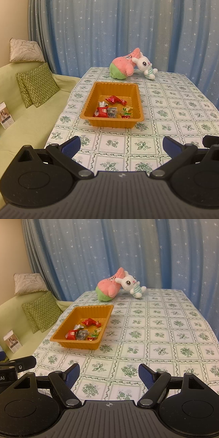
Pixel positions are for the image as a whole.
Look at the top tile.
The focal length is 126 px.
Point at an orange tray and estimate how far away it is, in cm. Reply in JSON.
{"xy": [112, 86], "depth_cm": 61.3}
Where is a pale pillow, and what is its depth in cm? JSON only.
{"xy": [25, 50], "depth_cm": 94.2}
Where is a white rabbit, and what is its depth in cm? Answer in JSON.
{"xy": [146, 67], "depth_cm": 76.4}
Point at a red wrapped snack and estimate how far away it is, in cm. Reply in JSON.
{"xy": [114, 99], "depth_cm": 56.2}
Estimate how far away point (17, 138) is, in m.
0.710
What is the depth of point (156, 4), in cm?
73.2
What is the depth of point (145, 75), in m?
0.792
